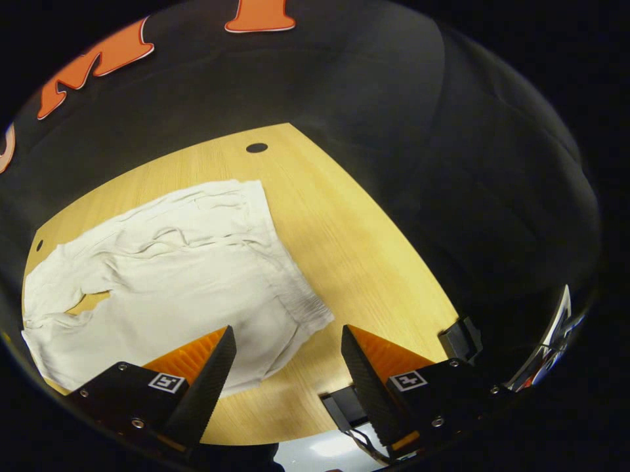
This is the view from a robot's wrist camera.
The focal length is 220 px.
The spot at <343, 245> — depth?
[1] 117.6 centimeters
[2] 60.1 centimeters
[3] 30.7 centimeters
[3]
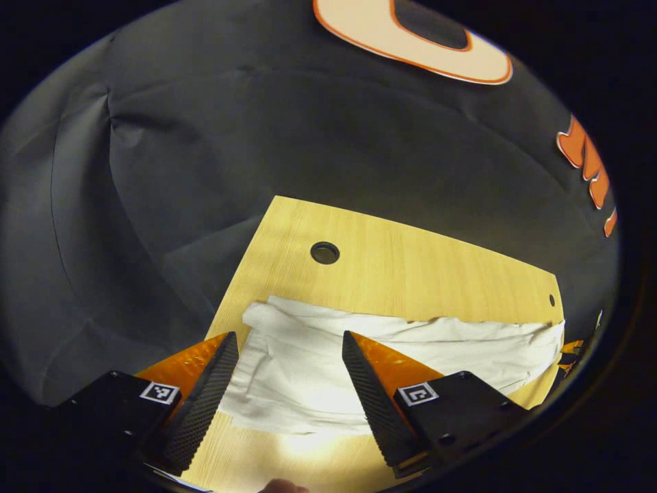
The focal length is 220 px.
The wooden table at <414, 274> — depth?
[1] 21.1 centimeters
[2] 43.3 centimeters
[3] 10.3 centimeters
[2]
